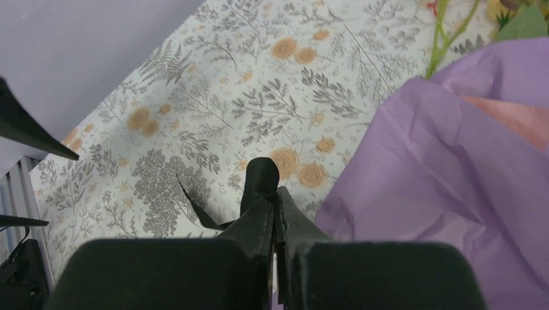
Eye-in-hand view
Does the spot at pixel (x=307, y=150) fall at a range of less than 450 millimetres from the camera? yes
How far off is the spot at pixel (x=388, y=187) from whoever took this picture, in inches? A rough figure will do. Looks like 8 inches.
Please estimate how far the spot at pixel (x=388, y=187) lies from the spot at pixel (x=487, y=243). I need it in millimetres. About 69 millimetres apart.
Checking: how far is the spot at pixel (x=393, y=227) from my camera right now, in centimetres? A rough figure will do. The depth is 20 centimetres.
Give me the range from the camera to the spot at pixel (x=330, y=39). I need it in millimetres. It's about 383 millimetres away.
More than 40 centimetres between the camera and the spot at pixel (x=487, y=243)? no
